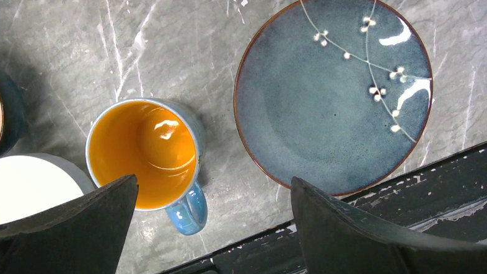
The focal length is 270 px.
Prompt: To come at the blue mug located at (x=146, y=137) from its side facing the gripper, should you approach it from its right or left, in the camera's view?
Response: Right

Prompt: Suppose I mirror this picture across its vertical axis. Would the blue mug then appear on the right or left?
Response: Right

